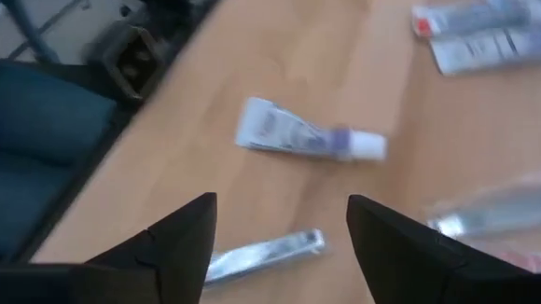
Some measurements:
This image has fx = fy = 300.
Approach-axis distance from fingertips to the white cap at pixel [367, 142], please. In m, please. 0.079
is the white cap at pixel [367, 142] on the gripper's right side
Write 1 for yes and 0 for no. 1
